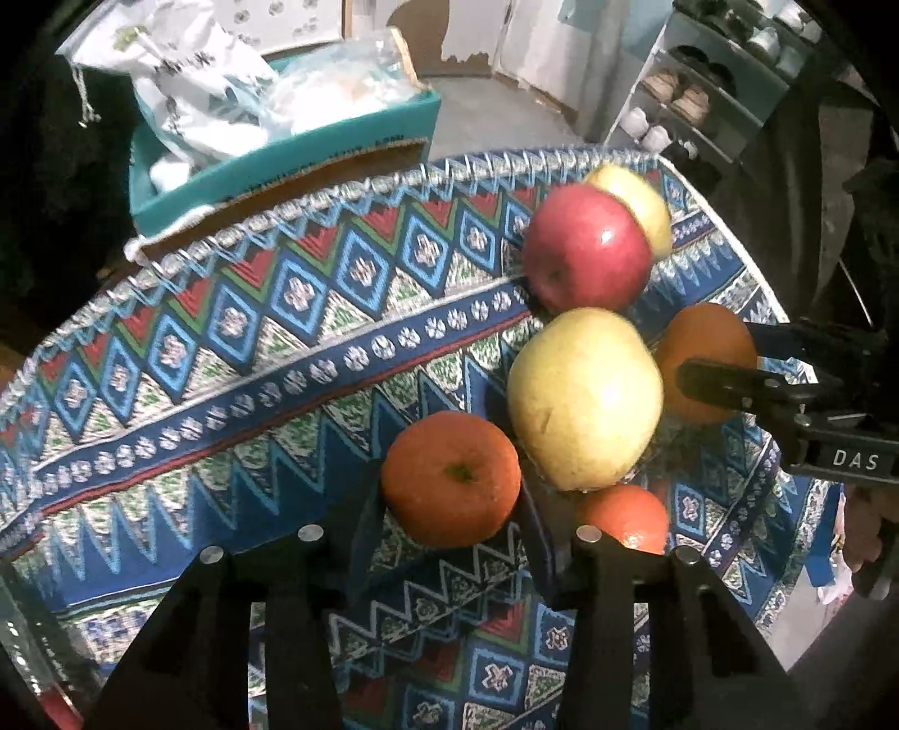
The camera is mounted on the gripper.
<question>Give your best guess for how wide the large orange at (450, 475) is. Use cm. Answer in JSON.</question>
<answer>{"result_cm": 4.1}</answer>
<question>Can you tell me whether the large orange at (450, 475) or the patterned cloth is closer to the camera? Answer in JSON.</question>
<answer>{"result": "large orange"}</answer>
